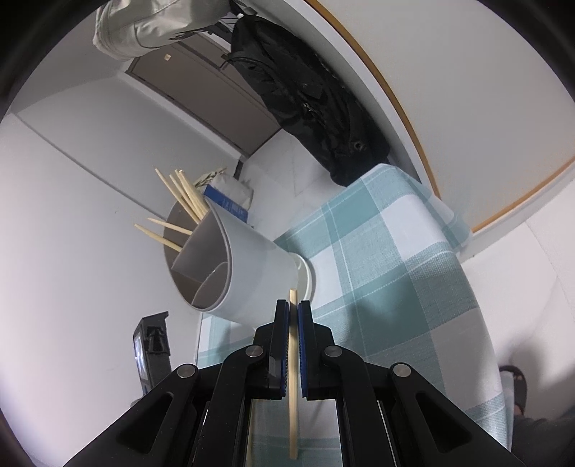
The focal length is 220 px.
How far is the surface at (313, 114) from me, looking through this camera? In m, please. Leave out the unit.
0.335
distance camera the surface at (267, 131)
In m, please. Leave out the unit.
2.276
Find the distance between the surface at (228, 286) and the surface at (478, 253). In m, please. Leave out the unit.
0.628
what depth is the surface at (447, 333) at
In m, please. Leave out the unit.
0.134
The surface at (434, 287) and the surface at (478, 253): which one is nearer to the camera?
surface at (434, 287)
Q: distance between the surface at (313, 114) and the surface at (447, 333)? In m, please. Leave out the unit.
0.372
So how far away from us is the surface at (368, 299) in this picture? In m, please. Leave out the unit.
0.205
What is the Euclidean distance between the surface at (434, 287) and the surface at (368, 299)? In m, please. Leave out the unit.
0.067
